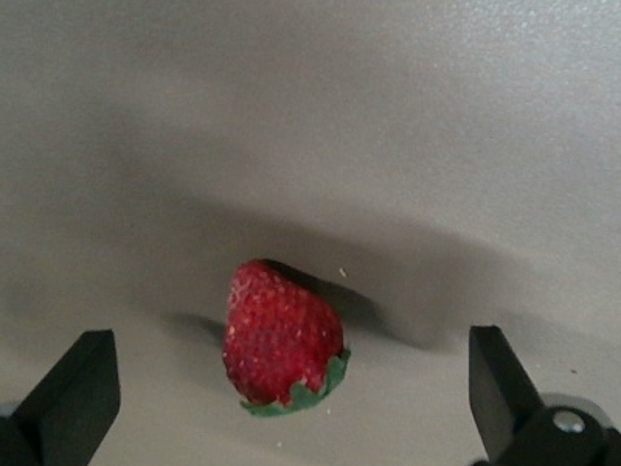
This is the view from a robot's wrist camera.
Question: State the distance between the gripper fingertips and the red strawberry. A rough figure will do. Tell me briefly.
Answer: Right now, the red strawberry is 33 mm from the gripper tips.

